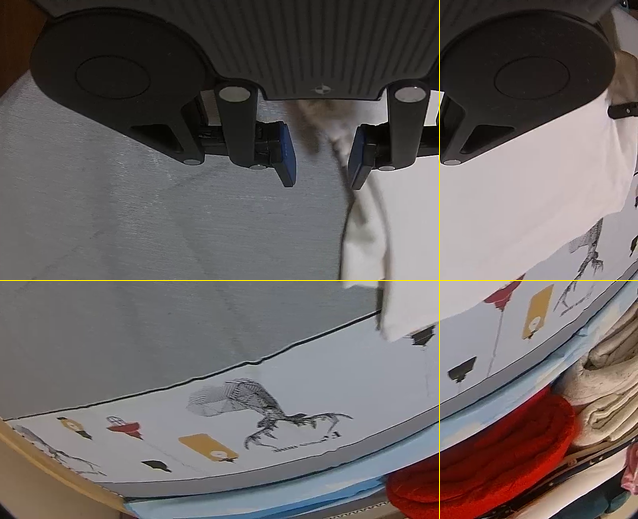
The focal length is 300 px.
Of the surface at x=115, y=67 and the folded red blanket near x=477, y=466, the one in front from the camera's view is the surface at x=115, y=67.
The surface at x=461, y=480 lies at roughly 528 mm from the camera.
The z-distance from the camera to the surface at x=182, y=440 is 372 mm.
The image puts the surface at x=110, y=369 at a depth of 272 mm.
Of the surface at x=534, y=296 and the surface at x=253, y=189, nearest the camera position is the surface at x=253, y=189.
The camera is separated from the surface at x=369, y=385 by 381 mm.
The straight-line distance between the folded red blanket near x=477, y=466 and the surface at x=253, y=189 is 821 mm.
